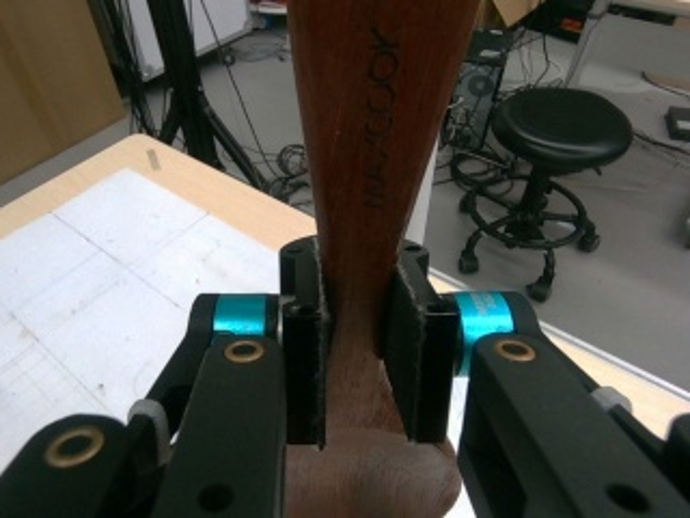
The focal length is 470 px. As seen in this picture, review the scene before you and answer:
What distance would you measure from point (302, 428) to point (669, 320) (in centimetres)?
152.8

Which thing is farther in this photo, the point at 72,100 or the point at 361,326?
the point at 72,100

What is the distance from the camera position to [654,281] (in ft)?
4.668

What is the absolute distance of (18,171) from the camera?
1.754m

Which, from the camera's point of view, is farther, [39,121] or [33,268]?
[39,121]

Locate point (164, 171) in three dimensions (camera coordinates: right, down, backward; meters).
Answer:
(-0.284, -0.138, -0.715)

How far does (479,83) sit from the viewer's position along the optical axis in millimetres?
1699

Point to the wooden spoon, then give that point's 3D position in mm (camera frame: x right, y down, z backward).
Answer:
(374,139), at (4, -17, -68)

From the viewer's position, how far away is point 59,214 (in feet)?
2.049

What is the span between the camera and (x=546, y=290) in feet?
4.450

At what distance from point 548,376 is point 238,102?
7.589 ft

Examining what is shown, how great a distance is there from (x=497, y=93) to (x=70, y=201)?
151.1 centimetres

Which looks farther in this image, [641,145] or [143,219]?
[641,145]

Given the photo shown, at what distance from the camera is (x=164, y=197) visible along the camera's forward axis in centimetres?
65.0

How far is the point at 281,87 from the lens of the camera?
2294 mm

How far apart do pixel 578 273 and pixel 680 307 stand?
0.258m

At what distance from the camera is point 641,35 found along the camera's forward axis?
2.168 metres

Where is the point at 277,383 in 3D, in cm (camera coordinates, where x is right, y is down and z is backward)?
(-0.9, 1.6, -6.0)
